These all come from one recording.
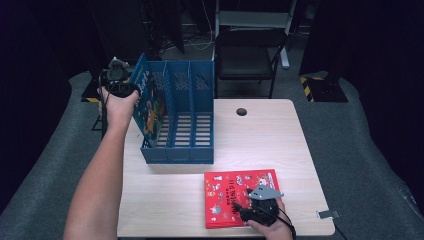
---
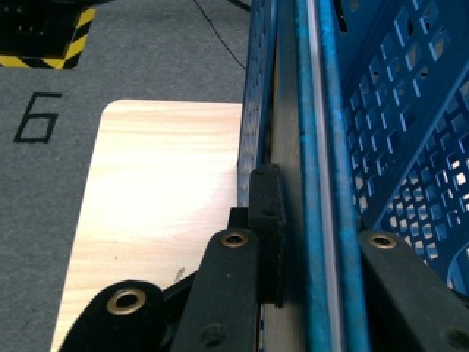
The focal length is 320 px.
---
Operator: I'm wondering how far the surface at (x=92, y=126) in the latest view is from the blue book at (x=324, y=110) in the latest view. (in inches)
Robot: 44.9
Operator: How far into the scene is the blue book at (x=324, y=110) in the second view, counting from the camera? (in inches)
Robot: 2.8
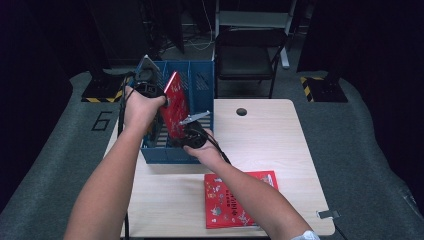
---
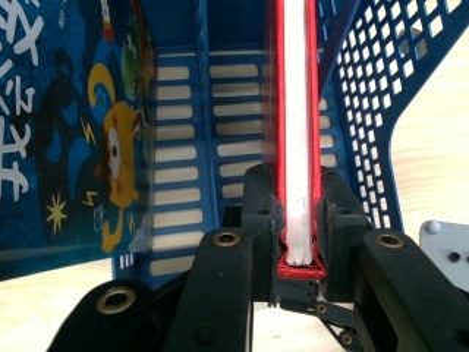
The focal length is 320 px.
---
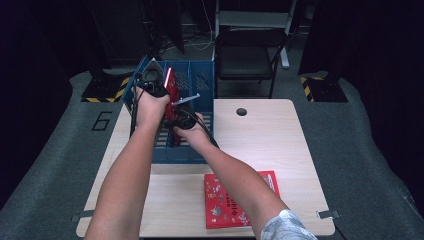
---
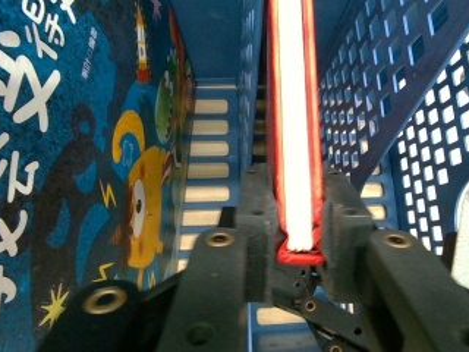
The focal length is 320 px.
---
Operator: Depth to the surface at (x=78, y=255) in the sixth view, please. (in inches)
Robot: 5.3
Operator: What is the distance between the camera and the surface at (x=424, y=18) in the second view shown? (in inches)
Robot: 6.2
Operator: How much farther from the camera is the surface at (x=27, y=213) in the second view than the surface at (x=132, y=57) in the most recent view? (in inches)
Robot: 31.3
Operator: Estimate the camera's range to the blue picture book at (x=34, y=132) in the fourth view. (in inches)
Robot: 5.4
